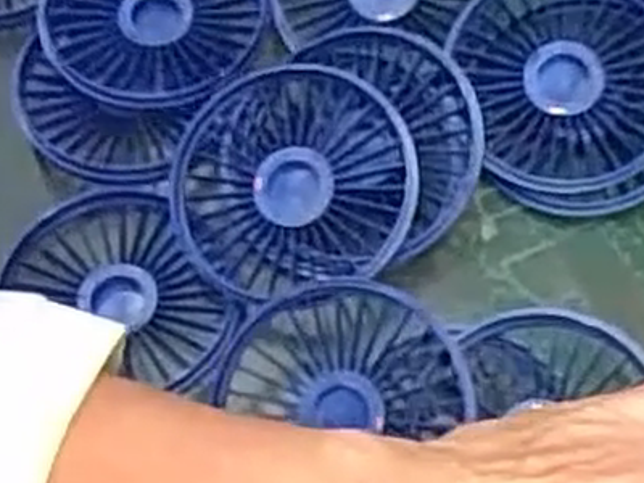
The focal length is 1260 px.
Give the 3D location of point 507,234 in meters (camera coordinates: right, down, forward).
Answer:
(0.069, -0.003, 0.467)

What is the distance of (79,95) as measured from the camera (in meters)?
0.491

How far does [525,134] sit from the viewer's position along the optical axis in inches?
18.71

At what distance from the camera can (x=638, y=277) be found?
0.455 metres

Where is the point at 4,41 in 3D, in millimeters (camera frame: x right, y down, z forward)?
(-131, -83, 521)

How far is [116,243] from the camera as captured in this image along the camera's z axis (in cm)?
47.9

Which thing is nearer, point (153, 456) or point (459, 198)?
point (153, 456)

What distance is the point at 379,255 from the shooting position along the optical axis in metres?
0.440

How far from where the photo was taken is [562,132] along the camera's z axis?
0.471 metres

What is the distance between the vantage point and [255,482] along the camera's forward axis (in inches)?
14.00

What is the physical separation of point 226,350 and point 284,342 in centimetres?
2.1

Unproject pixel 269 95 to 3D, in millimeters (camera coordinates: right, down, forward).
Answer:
(-20, -55, 473)

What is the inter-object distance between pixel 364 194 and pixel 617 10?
0.121 meters

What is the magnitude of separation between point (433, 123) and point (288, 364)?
102 mm

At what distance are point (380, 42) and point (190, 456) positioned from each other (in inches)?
7.05

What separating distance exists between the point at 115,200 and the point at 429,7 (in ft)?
0.488

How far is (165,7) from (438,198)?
140 mm

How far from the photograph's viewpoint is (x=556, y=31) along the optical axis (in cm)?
47.6

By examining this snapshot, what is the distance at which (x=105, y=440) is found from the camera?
36.6 centimetres

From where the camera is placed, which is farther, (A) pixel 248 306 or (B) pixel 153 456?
(A) pixel 248 306
